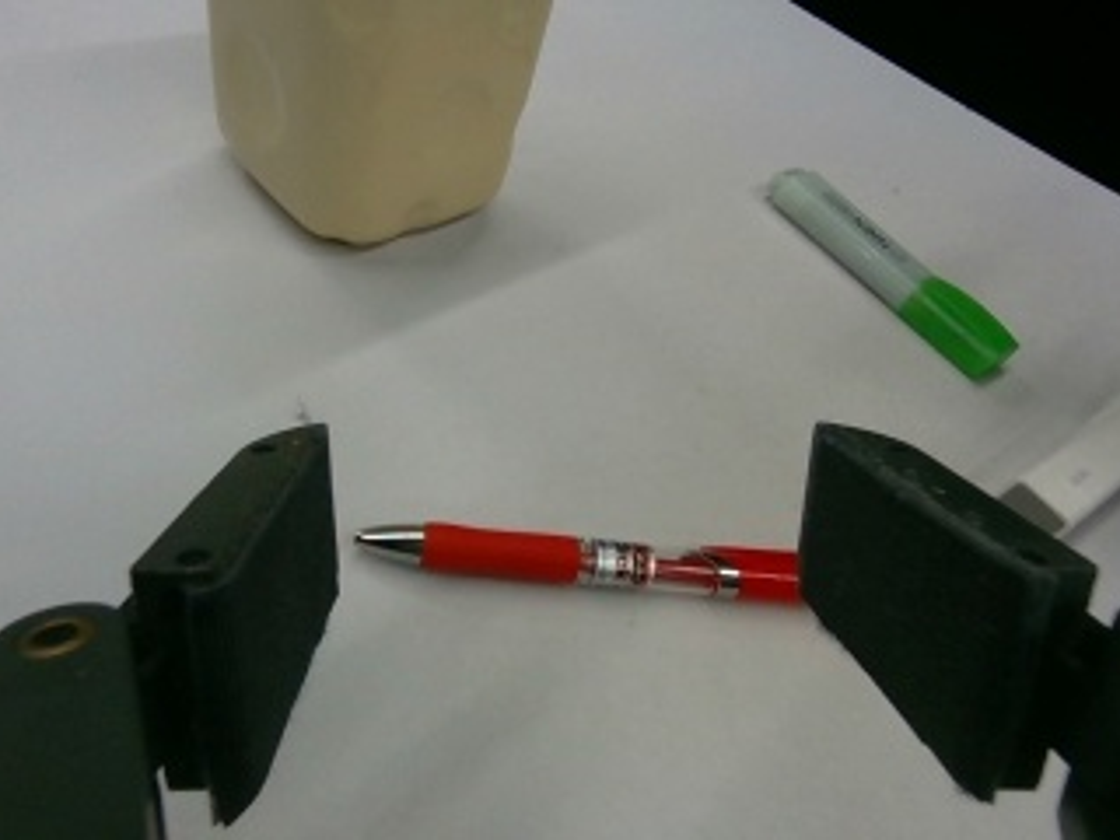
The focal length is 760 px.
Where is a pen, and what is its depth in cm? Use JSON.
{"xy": [733, 572], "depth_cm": 19.6}
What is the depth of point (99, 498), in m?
0.179
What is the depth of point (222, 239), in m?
0.246
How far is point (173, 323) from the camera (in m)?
0.218
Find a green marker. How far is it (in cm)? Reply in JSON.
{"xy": [953, 323], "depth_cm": 29.0}
